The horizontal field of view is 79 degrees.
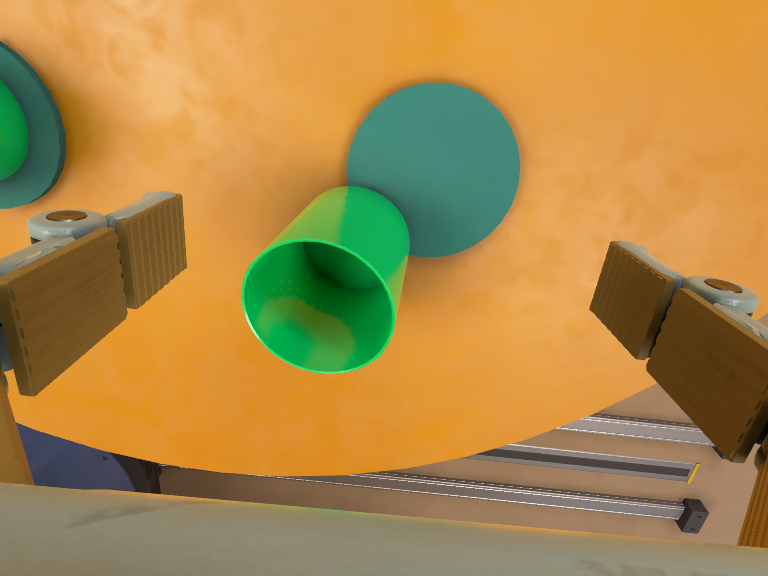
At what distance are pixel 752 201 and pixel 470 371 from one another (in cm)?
27.2

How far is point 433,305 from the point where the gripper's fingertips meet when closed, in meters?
0.232

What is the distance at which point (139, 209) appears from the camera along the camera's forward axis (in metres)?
0.163

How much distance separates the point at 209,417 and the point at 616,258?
432 mm

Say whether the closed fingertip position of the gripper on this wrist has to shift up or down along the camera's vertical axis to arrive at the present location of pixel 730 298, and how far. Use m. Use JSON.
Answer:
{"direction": "down", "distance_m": 0.018}

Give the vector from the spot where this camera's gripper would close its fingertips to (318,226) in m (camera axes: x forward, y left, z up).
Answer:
(0.090, 0.045, 0.023)

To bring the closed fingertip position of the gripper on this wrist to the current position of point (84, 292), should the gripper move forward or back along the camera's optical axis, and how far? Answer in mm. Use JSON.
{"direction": "back", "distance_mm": 66}

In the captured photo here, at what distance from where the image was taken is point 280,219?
397 millimetres

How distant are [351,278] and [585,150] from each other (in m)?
0.214

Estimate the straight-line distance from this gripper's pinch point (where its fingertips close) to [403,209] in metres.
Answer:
0.188

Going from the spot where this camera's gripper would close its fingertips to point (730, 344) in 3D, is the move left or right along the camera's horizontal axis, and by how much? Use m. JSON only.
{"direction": "right", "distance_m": 0.089}

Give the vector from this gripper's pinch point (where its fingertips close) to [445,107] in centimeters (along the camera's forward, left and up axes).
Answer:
(14.8, -4.1, 11.9)

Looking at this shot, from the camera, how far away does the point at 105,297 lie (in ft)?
0.471

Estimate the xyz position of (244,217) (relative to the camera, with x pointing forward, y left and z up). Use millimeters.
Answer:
(397, 118, 60)

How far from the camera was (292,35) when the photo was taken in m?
0.339

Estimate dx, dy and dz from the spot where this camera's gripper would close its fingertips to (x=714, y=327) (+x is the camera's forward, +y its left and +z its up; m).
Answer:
(-0.066, -0.089, -0.026)

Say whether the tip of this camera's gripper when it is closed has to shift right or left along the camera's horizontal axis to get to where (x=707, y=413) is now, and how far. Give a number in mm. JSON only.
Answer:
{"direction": "right", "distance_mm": 88}

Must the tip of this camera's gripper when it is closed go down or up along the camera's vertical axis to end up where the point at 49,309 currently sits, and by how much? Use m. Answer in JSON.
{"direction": "down", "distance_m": 0.020}

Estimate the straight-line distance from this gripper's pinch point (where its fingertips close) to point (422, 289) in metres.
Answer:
0.223

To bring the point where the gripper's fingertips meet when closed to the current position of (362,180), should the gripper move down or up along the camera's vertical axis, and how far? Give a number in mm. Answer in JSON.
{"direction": "up", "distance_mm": 70}
